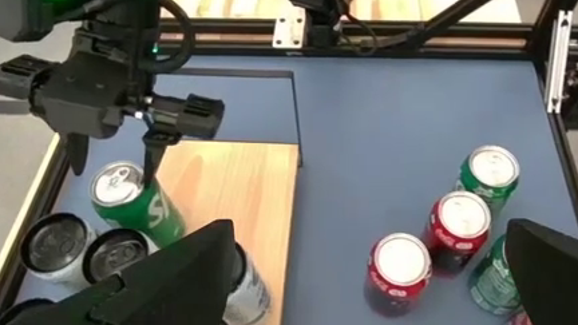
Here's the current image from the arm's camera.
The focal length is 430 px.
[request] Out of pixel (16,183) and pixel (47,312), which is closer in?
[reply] pixel (47,312)
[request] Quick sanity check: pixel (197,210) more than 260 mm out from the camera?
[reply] yes
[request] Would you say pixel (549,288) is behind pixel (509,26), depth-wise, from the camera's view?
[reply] no
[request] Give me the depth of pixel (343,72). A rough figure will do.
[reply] approx. 730 mm
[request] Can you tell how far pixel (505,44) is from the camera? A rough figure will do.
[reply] approx. 700 mm
